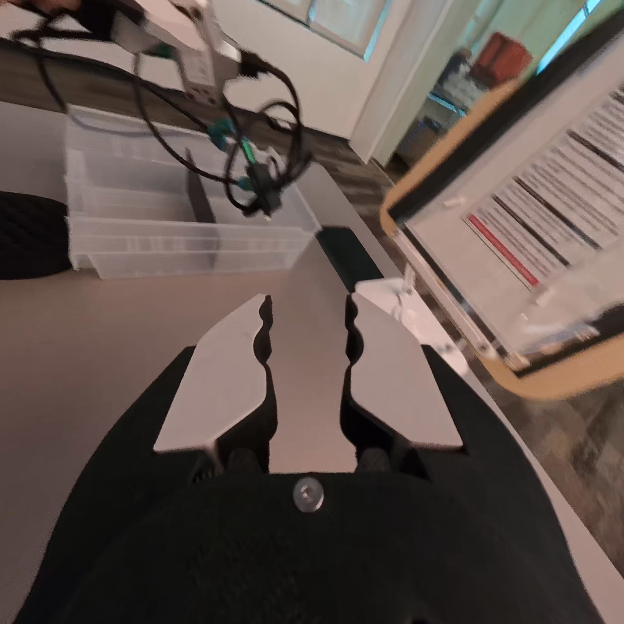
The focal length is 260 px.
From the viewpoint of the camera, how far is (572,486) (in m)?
1.412

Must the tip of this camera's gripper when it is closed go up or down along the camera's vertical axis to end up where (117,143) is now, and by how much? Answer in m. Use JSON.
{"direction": "up", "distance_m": 0.230}

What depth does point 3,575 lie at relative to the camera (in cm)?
17.7

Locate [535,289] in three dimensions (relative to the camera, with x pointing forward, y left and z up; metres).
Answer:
(0.295, -0.251, 0.025)

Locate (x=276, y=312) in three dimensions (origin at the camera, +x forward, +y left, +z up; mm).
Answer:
(397, 54, -1)

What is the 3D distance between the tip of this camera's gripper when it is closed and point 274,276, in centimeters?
30.4

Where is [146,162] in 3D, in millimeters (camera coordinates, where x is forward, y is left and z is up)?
(401, 253, 229)

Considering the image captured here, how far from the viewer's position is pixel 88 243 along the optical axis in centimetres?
26.4

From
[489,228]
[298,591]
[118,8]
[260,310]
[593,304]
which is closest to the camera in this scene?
[298,591]

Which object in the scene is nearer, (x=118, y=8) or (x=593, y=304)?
(x=118, y=8)

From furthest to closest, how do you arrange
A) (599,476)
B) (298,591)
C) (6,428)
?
1. (599,476)
2. (6,428)
3. (298,591)

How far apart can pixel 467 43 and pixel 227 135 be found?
14.248 feet

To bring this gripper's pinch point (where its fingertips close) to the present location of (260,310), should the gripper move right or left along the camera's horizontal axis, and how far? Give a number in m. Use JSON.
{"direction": "left", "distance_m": 0.021}

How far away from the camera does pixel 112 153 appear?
37.5 cm

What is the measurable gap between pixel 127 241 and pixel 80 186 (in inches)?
5.60

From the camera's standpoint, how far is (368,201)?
254.0 centimetres

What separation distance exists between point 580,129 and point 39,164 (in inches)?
26.95

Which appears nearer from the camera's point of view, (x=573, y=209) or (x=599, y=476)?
(x=573, y=209)

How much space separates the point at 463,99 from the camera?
266.6 centimetres

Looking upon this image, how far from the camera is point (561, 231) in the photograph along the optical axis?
0.283m

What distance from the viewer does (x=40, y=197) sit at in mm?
329

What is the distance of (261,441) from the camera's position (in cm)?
7.6

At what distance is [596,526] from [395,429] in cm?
215.9

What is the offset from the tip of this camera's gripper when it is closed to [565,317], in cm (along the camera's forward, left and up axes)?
(13.3, -27.1, -1.3)

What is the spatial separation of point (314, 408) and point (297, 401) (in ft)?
0.079

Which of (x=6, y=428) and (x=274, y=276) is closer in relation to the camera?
(x=6, y=428)

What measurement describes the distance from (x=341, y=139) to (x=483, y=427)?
3911 millimetres
